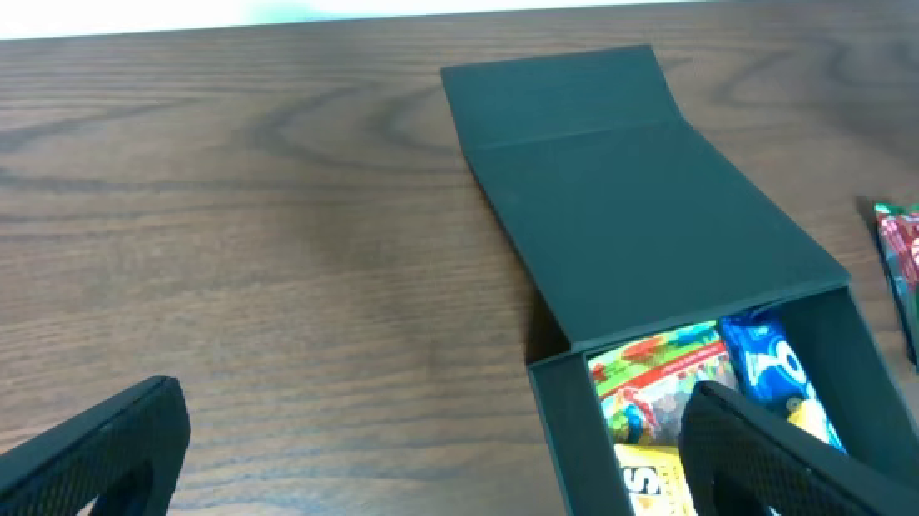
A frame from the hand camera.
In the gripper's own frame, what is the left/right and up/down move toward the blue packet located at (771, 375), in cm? Right: 22.6 cm, down: 17.8 cm.
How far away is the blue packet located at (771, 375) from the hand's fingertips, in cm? 35.1 cm.
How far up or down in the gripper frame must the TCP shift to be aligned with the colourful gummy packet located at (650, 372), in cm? Down: 17.3 cm.
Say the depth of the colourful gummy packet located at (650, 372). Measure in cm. 35.1 cm.
